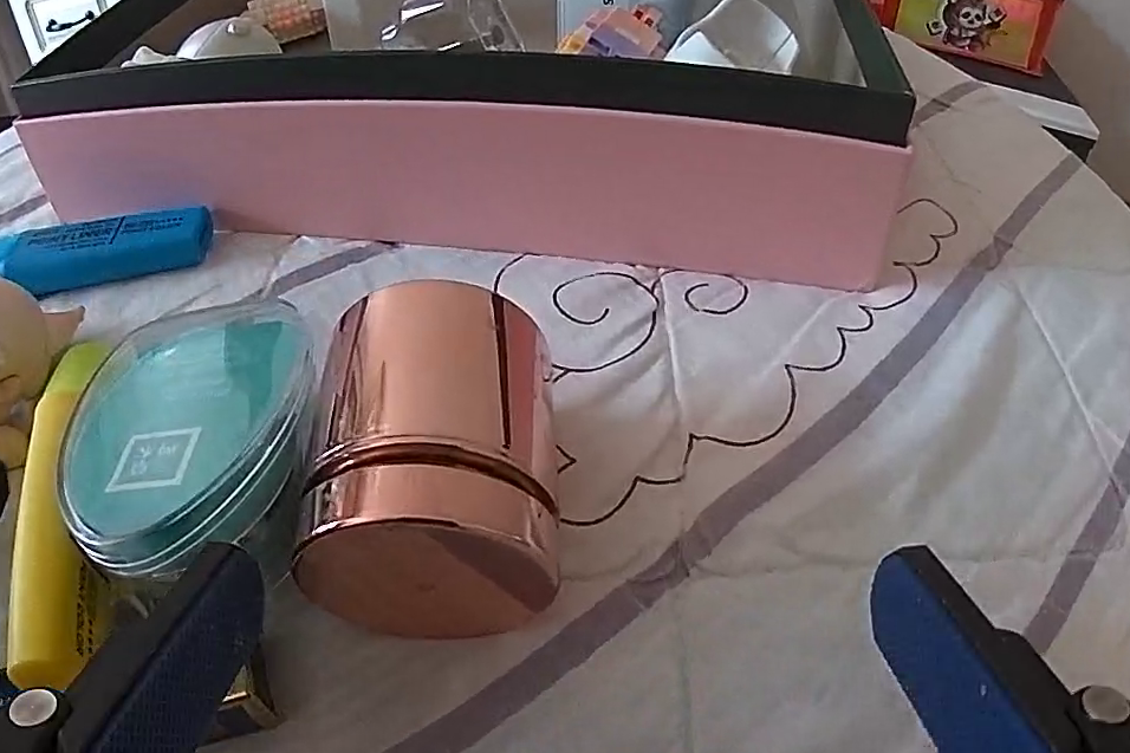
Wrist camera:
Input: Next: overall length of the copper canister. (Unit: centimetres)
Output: Around 6.6 centimeters
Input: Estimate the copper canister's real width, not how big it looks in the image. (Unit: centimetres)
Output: Around 4.2 centimeters
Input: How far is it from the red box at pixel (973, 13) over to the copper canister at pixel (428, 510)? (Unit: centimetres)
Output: Around 124.6 centimeters
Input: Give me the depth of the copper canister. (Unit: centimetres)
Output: Around 10.5 centimeters
